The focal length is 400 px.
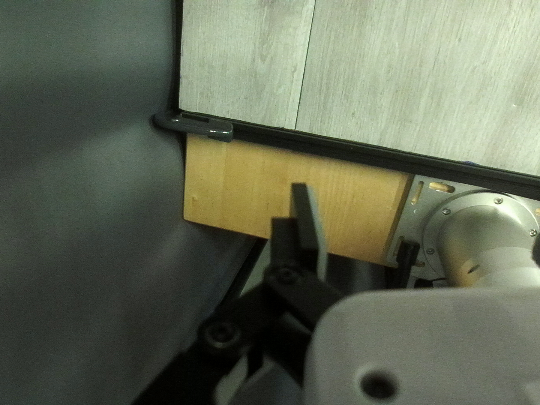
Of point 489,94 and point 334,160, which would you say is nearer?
point 489,94

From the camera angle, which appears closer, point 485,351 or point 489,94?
point 485,351

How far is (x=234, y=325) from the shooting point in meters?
0.10

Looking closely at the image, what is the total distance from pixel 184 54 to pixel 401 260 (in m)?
0.38

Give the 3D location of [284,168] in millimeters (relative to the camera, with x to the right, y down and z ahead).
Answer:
(19, -44, 526)

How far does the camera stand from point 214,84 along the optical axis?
50.9cm

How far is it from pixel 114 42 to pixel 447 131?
0.38 metres

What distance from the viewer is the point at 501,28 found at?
416 mm

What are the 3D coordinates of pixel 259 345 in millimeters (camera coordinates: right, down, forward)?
(-3, 36, 101)

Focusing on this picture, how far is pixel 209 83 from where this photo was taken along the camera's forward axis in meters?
0.51

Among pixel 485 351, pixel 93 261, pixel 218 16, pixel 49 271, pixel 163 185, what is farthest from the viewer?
pixel 163 185

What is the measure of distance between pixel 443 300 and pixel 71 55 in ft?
1.26

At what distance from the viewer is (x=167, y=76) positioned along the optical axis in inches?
19.96

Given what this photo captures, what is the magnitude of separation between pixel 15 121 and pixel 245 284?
1.660ft

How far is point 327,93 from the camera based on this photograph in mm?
480

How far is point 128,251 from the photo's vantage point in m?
0.48

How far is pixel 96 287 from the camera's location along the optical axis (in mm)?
441

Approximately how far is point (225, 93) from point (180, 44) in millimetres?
83

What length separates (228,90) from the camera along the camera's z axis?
1.662 ft

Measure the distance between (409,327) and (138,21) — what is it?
45.7 cm

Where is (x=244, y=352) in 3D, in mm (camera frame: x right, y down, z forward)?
(-6, 36, 97)

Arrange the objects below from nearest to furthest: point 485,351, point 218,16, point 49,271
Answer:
point 485,351 → point 49,271 → point 218,16

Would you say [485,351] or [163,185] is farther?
[163,185]
